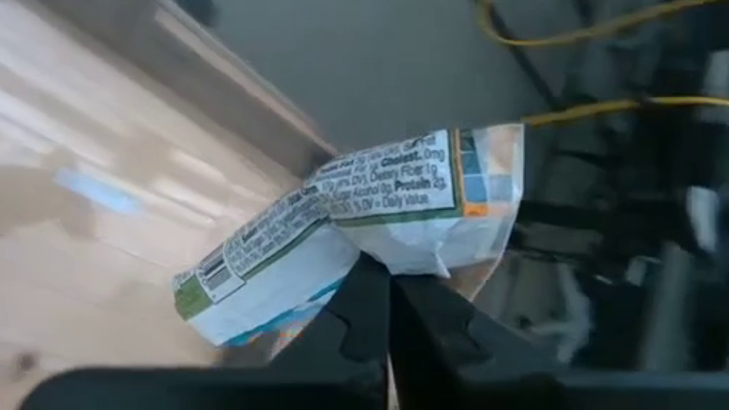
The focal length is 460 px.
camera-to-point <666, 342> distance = 0.46 meters
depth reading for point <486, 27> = 1.93 meters
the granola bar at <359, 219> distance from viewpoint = 0.10 meters
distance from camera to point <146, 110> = 0.24 meters
